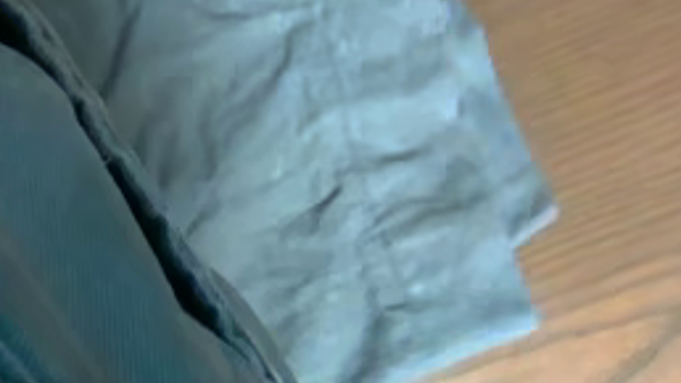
Q: Report the depth value at point 310,51. (in cm) Reply in plain English.
A: 33.8 cm, roughly.
Q: If you stretched a string from point 523,339 straight to point 439,334, how long would it be in cm? Reply in plain English.
A: Best guess: 3.9 cm.
Q: Need depth of point 138,77 from the camera. (in cm) Reply in plain English.
A: Point 138,77 sits about 31.8 cm away.
Q: Estimate depth: point 439,334. (in cm) Reply in plain English.
A: 36.4 cm or so.
Q: Quick one: depth of point 318,11 in cm? Reply in plain English.
A: 33.9 cm from the camera.
Q: What's the depth of point 167,85 in this frame in cm? Reply in plain English.
A: Looks like 32.2 cm.
Q: Report the depth value at point 523,339. (in cm) Reply in plain English.
A: 37.7 cm from the camera.
